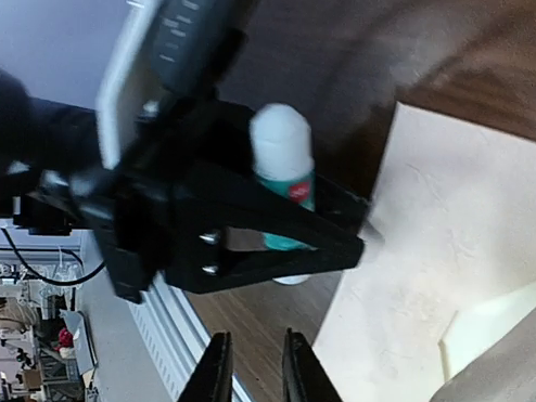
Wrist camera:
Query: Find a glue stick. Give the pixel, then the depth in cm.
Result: (281,180), 14 cm
